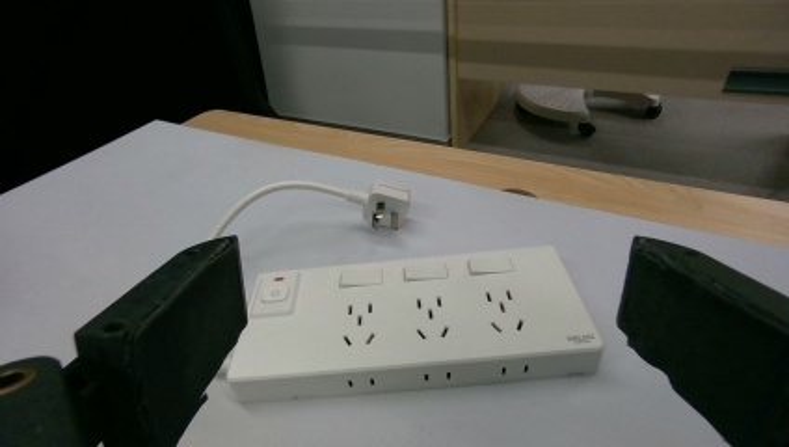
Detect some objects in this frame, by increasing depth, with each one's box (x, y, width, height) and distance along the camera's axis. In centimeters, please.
1. white power strip: [227, 246, 376, 156]; 24.2 cm
2. white power plug: [363, 181, 48, 50]; 33.9 cm
3. white office chair base: [515, 84, 147, 54]; 175.3 cm

